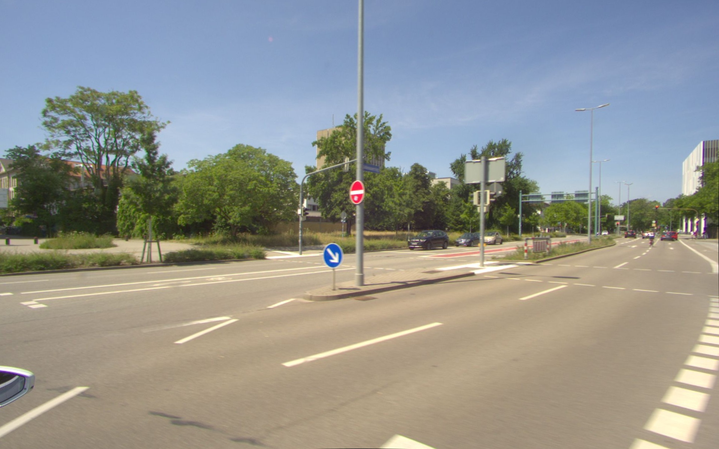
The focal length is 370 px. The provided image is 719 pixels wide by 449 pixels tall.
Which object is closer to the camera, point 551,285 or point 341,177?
point 551,285

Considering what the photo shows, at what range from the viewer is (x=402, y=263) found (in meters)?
18.3

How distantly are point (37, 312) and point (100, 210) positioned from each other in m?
43.2

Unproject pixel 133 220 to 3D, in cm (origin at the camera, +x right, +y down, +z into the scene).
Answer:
(-2342, -105, 3795)

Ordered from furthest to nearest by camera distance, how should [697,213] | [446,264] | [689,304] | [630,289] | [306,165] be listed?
[697,213] > [306,165] > [446,264] > [630,289] > [689,304]

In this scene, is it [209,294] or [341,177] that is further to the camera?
[341,177]

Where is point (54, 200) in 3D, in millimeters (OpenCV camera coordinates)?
(-37328, -3612, 44946)

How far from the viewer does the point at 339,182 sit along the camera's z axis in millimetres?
44042

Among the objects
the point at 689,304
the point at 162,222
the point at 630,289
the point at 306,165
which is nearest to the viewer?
the point at 689,304

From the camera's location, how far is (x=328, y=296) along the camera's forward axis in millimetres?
8451

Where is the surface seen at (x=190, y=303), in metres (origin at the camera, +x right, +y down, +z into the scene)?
(-3.75, 1.53, 8.12)

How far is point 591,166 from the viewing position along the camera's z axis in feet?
110

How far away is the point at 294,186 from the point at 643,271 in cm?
2153

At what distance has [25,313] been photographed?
23.7ft

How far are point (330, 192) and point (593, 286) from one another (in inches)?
1301

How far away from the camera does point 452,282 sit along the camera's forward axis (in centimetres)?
1118

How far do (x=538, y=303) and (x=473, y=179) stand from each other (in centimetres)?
923

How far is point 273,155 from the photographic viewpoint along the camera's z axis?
94.5 ft

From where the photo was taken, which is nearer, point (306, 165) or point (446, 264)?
point (446, 264)

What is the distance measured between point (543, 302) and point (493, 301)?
3.40ft

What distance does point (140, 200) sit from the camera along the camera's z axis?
17685 mm

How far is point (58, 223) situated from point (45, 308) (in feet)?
145

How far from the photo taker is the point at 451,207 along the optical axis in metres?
70.1
